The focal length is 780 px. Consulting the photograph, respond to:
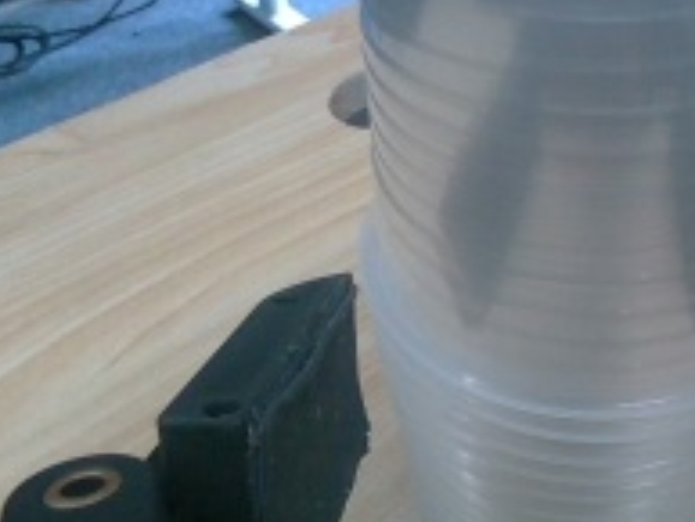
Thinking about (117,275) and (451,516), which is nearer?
(451,516)

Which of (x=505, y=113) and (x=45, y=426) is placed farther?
(x=45, y=426)

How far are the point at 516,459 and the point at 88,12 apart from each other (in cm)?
200.0

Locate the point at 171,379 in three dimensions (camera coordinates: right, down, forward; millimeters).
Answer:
(-49, 35, 239)

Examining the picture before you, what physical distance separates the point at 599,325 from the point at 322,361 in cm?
3.2

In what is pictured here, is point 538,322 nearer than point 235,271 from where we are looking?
Yes

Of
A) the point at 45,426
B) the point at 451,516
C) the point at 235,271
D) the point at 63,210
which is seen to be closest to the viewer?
the point at 451,516

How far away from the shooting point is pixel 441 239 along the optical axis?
9.5 centimetres

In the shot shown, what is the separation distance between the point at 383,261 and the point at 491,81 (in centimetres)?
2.5

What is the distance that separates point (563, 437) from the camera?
0.322 feet

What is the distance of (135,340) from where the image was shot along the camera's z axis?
0.25m

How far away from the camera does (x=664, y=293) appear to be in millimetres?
85

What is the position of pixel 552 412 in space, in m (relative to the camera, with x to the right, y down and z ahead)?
(0.026, 0.019, 0.096)

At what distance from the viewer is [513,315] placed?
0.304 ft

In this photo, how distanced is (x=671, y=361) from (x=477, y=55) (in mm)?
44

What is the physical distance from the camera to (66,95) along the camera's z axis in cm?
167.5

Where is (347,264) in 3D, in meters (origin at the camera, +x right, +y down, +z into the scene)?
(0.001, 0.001, 0.262)

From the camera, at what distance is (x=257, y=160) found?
315 millimetres

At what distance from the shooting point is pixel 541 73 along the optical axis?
2.98 inches

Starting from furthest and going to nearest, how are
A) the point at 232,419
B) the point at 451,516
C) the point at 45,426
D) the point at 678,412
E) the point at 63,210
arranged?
the point at 63,210 → the point at 45,426 → the point at 451,516 → the point at 678,412 → the point at 232,419

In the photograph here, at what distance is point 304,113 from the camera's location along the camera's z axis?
13.19 inches

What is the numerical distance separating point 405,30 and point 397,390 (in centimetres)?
4.4

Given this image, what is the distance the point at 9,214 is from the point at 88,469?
26.1 centimetres
